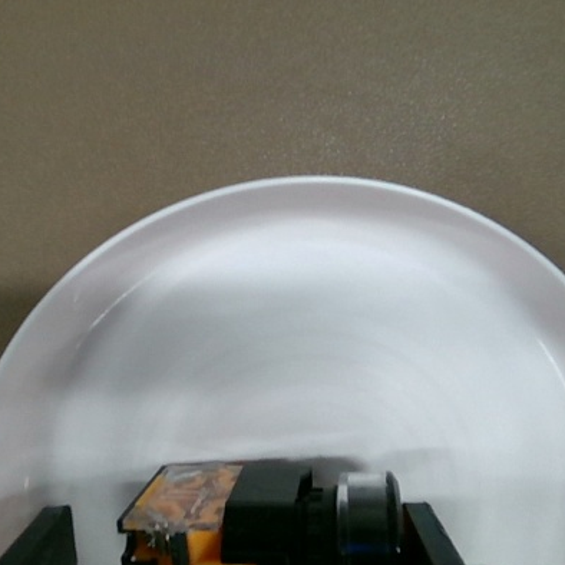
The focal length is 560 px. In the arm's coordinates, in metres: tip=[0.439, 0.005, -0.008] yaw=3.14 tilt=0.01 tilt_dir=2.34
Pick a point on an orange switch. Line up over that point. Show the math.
Orange switch: at (244, 538)
Spot straight below the gripper: (237, 514)
Error right in the image ≈ 0.004 m
Error up in the image ≈ 0.012 m (measured parallel to the ground, though from here the point appears below the landing spot)
Image right, in the arm's axes = (cos(yaw), sin(yaw)) = (cos(3.14), sin(3.14)) = (-1.000, 0.002)
Image up, in the arm's axes = (-sin(yaw), cos(yaw)) = (-0.002, -1.000)
Move = error right × image right + error up × image up = 0.004 × (-1.000, 0.002) + 0.012 × (-0.002, -1.000) = (-0.004, -0.012) m
Target = tip + move = (0.439, 0.005) + (-0.004, -0.012) = (0.435, -0.007) m
Distance to move = √((-0.004)² + (-0.012)²) = 0.013 m
Lined up before the move (within 0.02 m)? 0.013 < 0.02, so yes
